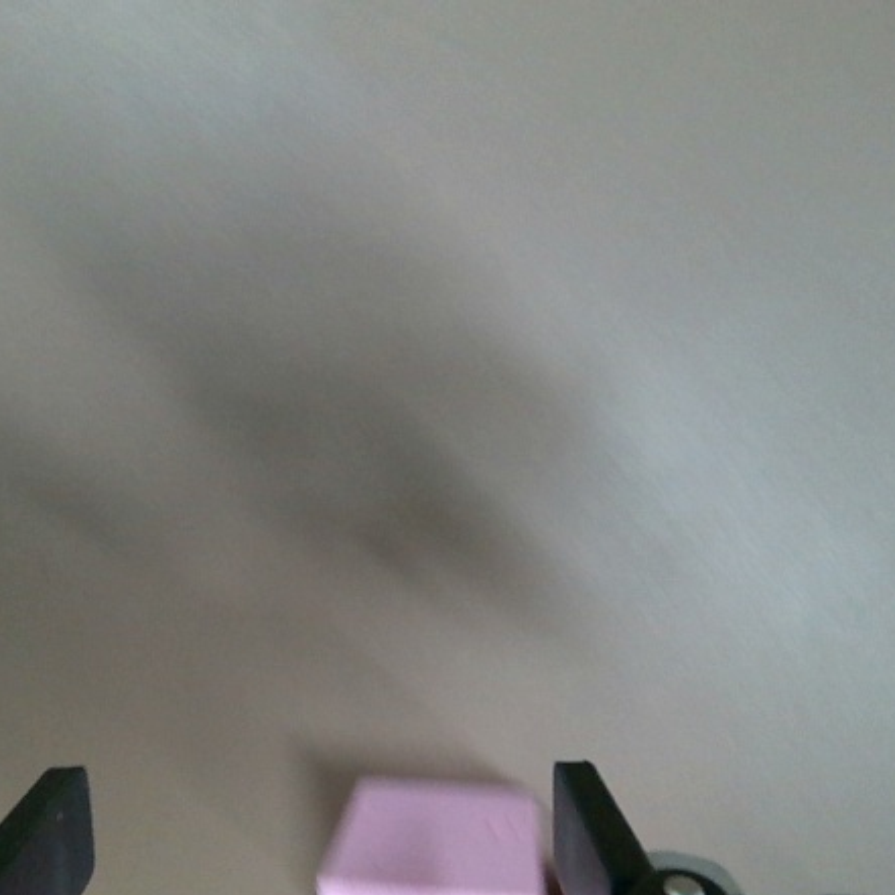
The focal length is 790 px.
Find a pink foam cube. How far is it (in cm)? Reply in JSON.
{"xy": [433, 871], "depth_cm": 21.3}
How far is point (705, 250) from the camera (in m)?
0.233
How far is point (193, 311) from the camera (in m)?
0.265
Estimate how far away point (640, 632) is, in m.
0.248
